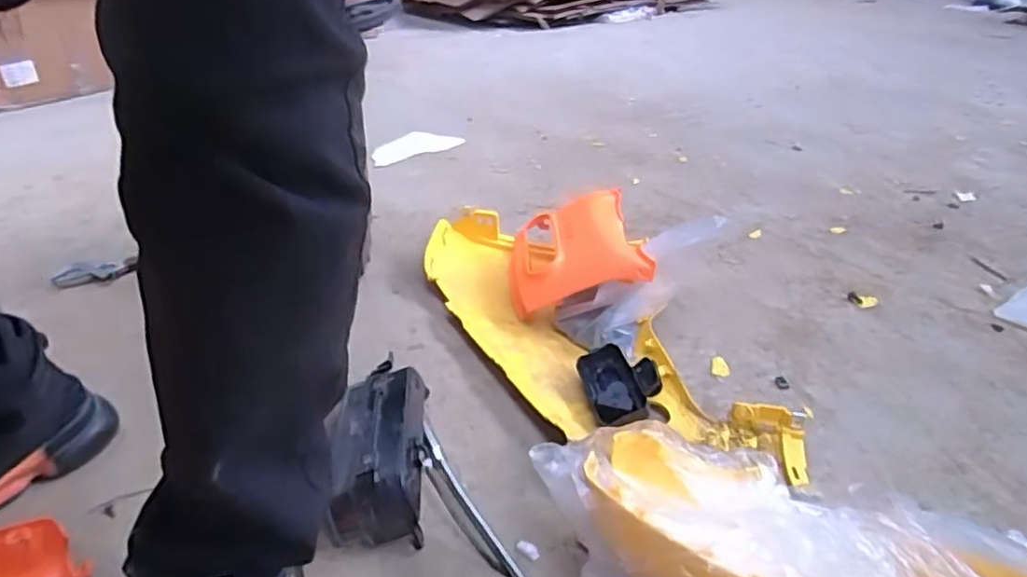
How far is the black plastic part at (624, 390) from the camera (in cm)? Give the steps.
Opposite edges: (581, 382), (662, 383)
True span ≈ 8.4 cm
Span in pixels = √((662 - 581)² + (383 - 382)²) = 81 px
Focal length ≈ 630 px
Distance = focal length × true span / span in pixels = 630 × 8.4 / 81 = 65.3 cm
